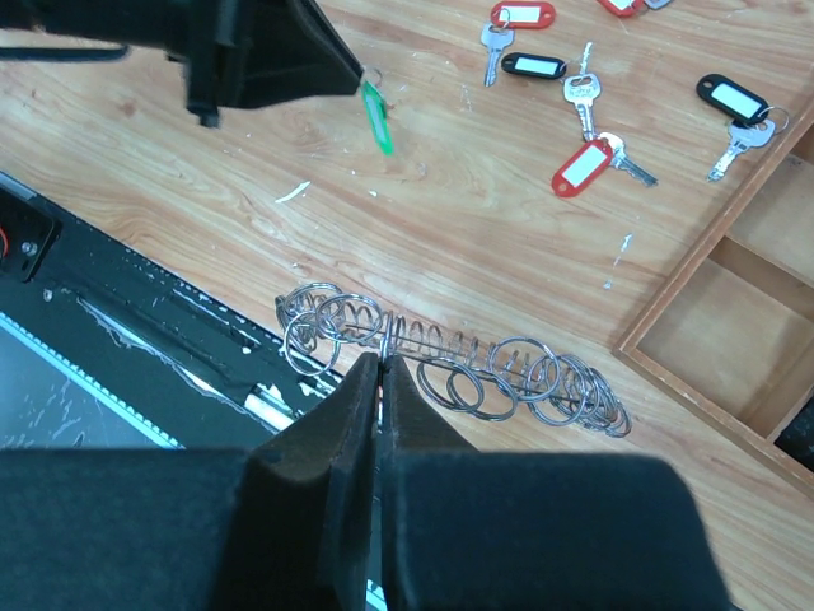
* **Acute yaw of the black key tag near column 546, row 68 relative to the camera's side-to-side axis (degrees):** 20
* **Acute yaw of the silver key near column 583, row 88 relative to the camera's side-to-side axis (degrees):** 84
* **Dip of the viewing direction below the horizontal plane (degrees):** 73
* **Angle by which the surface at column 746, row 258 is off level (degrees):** 88
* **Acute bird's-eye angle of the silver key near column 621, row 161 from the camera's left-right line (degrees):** 54
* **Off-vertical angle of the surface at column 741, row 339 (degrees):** 88
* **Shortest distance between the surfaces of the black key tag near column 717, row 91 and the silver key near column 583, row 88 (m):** 0.062
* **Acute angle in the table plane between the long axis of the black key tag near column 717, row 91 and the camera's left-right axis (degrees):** 44
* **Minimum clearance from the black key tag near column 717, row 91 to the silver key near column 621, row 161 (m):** 0.056
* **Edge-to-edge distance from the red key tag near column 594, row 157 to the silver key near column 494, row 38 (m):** 0.087
